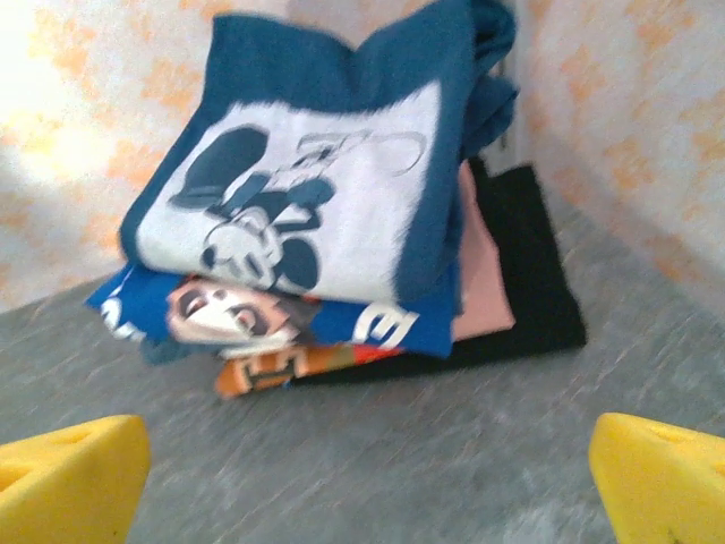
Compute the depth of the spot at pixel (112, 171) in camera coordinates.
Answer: 47.4 centimetres.
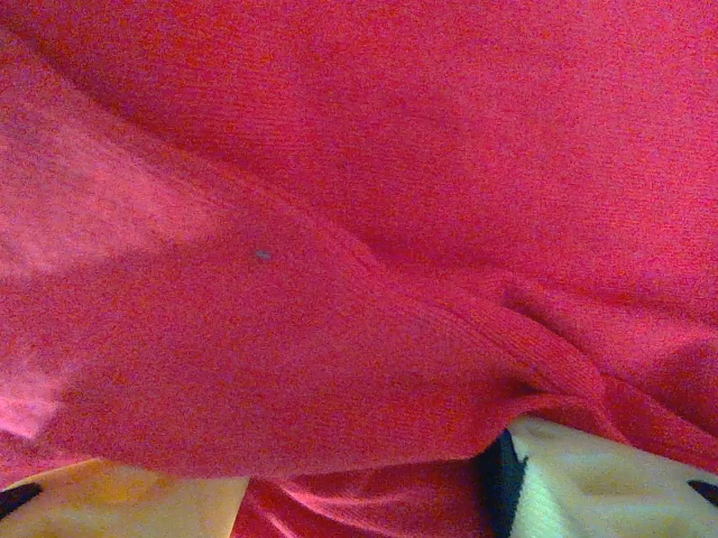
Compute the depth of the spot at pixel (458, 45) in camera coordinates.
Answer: 6.8 centimetres.
